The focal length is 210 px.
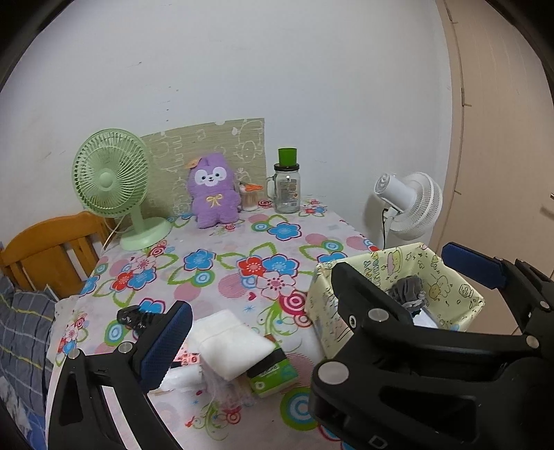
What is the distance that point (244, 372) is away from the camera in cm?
21.0

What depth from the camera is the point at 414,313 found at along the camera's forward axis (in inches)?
10.01

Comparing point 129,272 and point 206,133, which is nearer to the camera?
point 129,272

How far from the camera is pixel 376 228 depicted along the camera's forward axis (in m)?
0.972

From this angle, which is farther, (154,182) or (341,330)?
(154,182)

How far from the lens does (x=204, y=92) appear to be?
0.494 meters

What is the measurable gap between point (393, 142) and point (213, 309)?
3.051ft

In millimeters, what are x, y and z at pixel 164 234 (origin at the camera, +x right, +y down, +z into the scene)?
(-320, -21, 533)

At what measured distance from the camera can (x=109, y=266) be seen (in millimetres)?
417

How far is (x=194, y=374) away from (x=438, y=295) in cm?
35.0

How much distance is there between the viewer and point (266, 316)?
30.8cm

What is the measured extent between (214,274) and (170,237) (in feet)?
0.735

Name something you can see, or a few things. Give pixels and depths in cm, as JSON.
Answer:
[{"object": "folded white towel", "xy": [230, 342], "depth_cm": 21.8}]

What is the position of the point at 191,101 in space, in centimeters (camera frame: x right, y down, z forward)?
(-26.3, -42.0, 49.6)

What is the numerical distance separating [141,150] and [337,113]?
0.638m

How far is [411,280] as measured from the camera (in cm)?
26.8

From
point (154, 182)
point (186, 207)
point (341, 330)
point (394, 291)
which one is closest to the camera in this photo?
point (341, 330)

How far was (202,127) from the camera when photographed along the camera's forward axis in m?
0.550
